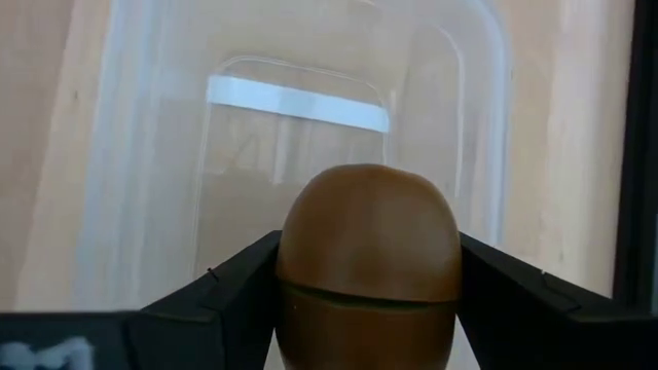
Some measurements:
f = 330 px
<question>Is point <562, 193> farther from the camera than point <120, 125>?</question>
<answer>yep</answer>
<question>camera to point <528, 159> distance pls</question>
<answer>7.3in</answer>
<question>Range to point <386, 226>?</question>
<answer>3.1in</answer>
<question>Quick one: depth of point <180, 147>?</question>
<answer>5.2in</answer>
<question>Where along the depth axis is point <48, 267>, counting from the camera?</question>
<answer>4.6in</answer>
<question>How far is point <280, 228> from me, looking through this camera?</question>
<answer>5.6in</answer>
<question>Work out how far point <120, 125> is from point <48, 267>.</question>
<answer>2.2in</answer>
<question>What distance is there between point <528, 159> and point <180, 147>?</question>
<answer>7.1in</answer>
